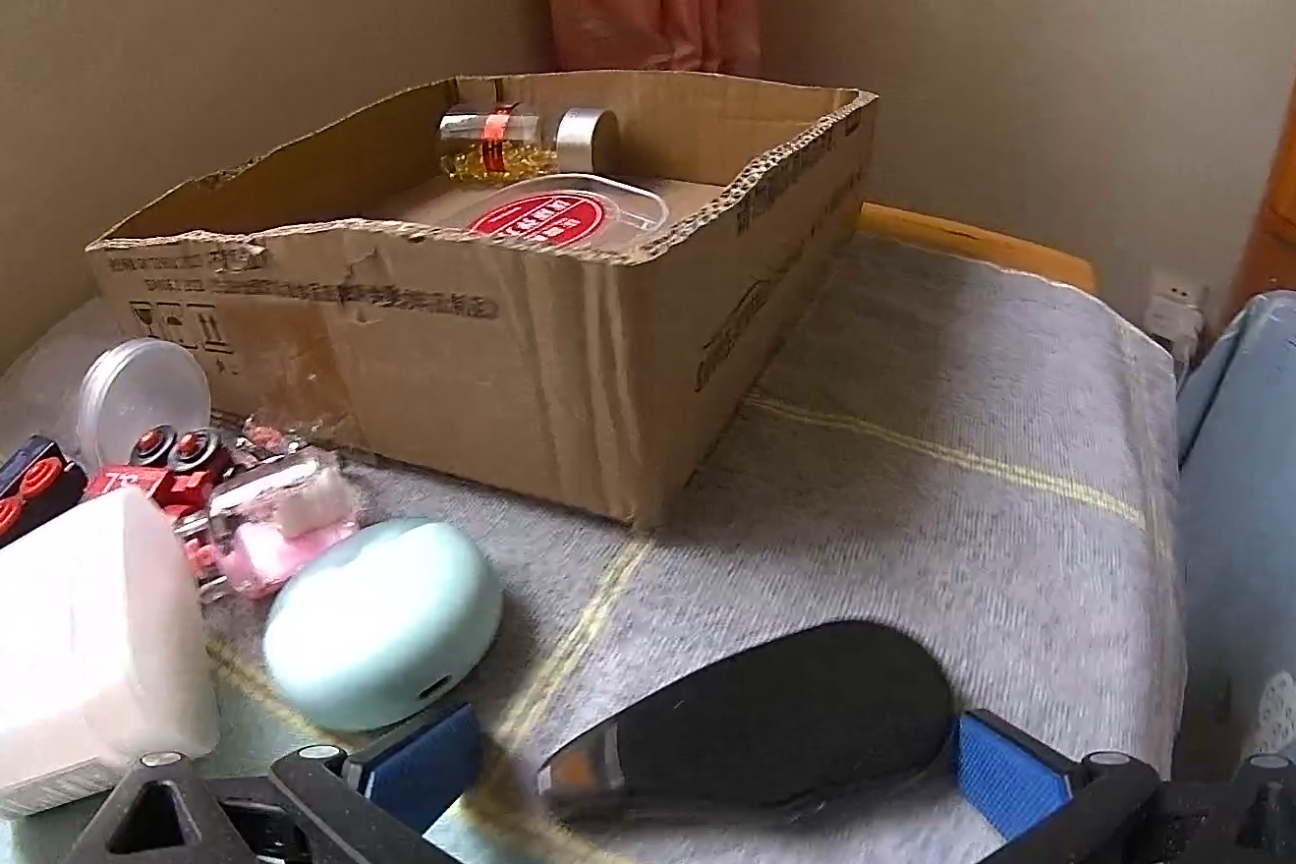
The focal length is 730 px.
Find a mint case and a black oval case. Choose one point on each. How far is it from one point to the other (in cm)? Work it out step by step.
Mint case: pixel (381, 620), depth ≈ 14.3 cm
Black oval case: pixel (764, 723), depth ≈ 13.2 cm
Gap across the image ≈ 8.2 cm
Depth gap = 14.3 - 13.2 = 1.1 cm
Straight-line distance = √(gap across the image² + depth gap²) = √(8.2² + 1.1²) = 8.3 cm
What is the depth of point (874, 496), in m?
0.203
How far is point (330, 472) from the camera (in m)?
0.167
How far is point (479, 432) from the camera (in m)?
0.179
